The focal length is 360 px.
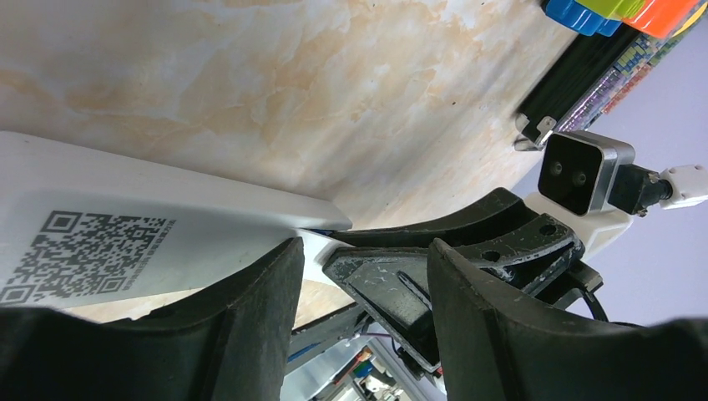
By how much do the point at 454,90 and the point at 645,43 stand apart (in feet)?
0.651

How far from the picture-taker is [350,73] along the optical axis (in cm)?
13.1

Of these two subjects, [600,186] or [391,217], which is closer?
[600,186]

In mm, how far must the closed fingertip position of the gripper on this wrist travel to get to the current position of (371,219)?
124

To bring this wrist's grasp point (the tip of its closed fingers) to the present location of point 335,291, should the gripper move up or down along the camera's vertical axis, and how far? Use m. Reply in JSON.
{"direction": "down", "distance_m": 0.071}

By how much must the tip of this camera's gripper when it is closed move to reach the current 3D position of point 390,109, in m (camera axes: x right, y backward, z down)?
(0.014, -0.021, -0.063)

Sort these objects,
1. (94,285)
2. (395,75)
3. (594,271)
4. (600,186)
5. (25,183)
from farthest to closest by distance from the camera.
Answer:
(600,186), (594,271), (395,75), (94,285), (25,183)

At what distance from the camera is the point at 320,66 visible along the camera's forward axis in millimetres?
118

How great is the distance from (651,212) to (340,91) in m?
0.835

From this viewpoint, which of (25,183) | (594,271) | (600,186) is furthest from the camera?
(600,186)

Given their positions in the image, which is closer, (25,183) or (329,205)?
(25,183)

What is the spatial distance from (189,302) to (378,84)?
0.108 m

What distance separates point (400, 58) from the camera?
0.146 meters

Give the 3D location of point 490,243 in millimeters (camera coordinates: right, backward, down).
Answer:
(66, -182, 22)

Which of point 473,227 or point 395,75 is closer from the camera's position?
point 395,75

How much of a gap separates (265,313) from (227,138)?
55mm

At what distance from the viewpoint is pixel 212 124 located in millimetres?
105

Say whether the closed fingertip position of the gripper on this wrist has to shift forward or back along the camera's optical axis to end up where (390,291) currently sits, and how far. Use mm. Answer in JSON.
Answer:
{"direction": "forward", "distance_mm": 28}

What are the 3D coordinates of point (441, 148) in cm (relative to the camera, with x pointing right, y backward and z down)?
(5.9, -26.2, -3.8)

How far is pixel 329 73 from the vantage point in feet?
0.405

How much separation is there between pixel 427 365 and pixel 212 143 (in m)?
0.151

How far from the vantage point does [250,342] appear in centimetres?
8.5

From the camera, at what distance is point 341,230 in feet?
0.595

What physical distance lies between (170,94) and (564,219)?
0.210 meters

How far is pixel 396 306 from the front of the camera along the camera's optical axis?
182mm

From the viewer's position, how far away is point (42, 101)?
7.2cm

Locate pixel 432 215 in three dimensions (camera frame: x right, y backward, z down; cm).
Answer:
(8.4, -41.5, 1.7)
